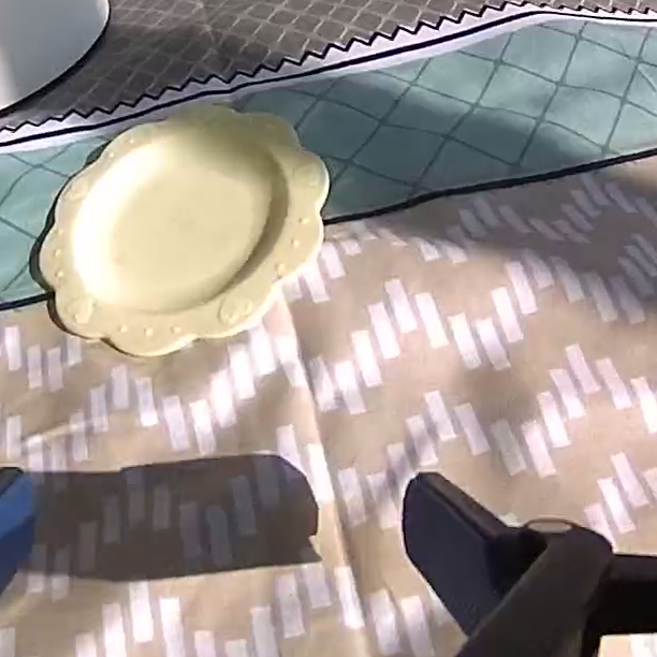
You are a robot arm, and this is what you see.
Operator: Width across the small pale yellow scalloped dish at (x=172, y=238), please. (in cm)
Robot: 10.1cm
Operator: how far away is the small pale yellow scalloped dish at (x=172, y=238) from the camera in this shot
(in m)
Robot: 0.262m
